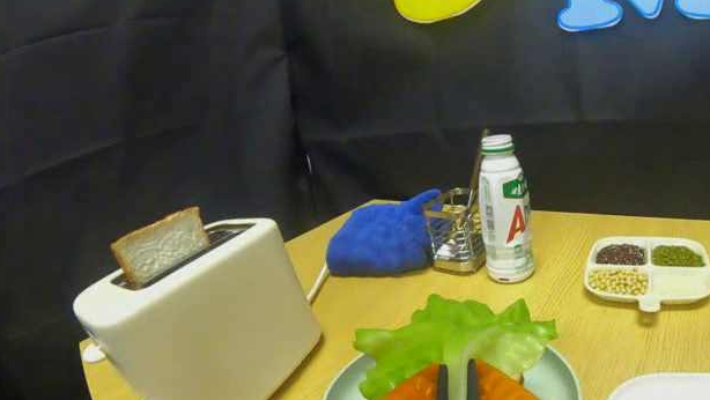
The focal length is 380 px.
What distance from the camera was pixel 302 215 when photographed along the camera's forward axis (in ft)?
4.124

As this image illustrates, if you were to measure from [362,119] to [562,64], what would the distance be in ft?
1.733

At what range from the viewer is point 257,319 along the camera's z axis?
328mm

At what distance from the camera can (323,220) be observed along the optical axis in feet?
4.121

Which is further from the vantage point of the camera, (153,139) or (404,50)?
(153,139)

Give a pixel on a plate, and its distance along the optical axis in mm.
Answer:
(559, 382), 228 mm

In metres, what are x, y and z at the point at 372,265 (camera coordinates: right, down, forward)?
(0.024, 0.107, 0.539)

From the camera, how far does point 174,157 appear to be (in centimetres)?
96.0

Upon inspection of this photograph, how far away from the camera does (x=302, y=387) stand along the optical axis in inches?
13.18

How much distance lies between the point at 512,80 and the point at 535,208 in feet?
0.930

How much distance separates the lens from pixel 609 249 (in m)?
0.418

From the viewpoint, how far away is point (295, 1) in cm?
101.6

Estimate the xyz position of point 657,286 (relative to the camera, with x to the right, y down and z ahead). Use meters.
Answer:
(0.319, 0.108, 0.302)

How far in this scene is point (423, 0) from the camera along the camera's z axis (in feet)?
2.342

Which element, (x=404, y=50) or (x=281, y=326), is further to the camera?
(x=404, y=50)

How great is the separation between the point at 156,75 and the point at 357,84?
22.54 inches

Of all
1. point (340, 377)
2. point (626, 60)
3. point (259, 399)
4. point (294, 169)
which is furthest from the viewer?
point (294, 169)

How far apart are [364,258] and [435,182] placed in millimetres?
364
